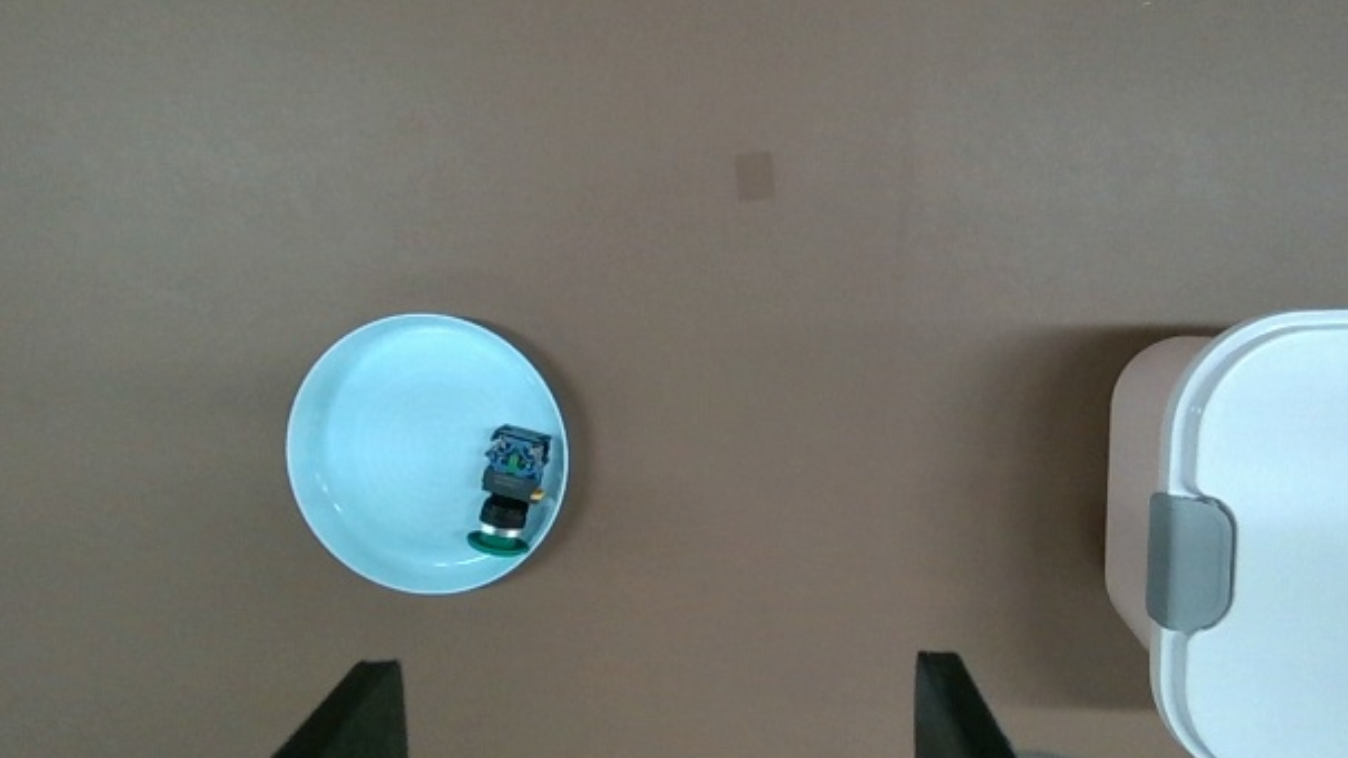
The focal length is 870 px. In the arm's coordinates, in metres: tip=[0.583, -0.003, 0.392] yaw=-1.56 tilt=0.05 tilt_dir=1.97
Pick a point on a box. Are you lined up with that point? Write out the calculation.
Box: pixel (1313, 556)
Spot straight below the gripper: (731, 375)
Error right in the picture ≈ 0.278 m
Error up in the picture ≈ -0.069 m
Picture right, in the arm's axes = (cos(yaw), sin(yaw)) = (cos(-1.56), sin(-1.56)) = (0.011, -1.000)
Picture up, in the arm's axes = (-sin(yaw), cos(yaw)) = (1.000, 0.011)
Move = error right * picture right + error up * picture up = 0.278 * (0.011, -1.000) + (-0.069) * (1.000, 0.011) = (-0.066, -0.279) m
New position = tip + move = (0.583, -0.003) + (-0.066, -0.279) = (0.517, -0.282) m
Length of the move = sqrt((-0.066)^2 + (-0.279)^2) = 0.287 m
Lined up (within 0.02 m)? 0.287 >= 0.02, so no
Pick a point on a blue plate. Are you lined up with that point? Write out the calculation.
Blue plate: pixel (426, 451)
Spot straight below the gripper: (731, 375)
Error right in the picture ≈ -0.203 m
Error up in the picture ≈ -0.047 m
Picture right, in the arm's axes = (cos(yaw), sin(yaw)) = (cos(-1.56), sin(-1.56)) = (0.011, -1.000)
Picture up, in the arm's axes = (-sin(yaw), cos(yaw)) = (1.000, 0.011)
Move = error right * picture right + error up * picture up = -0.203 * (0.011, -1.000) + (-0.047) * (1.000, 0.011) = (-0.049, 0.202) m
New position = tip + move = (0.583, -0.003) + (-0.049, 0.202) = (0.534, 0.199) m
Length of the move = sqrt((-0.049)^2 + 0.202^2) = 0.208 m
Lined up (within 0.02 m)? 0.208 >= 0.02, so no
